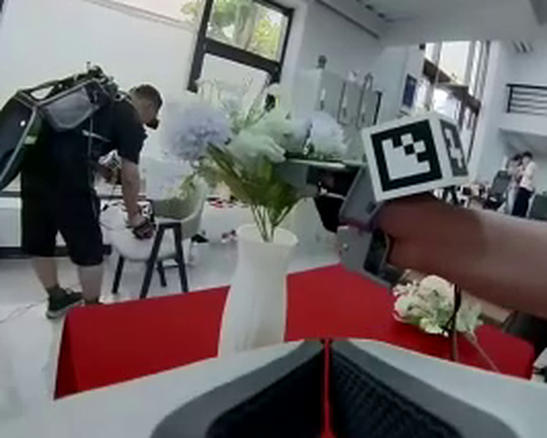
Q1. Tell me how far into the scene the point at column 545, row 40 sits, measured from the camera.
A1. 1.89 metres

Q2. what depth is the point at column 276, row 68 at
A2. 3.18 metres

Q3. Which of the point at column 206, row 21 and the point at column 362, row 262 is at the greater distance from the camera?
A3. The point at column 206, row 21

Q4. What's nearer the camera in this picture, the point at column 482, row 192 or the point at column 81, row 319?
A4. The point at column 81, row 319

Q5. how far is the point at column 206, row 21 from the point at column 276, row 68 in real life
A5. 0.92 metres

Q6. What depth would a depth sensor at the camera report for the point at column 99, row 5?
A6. 2.16 metres

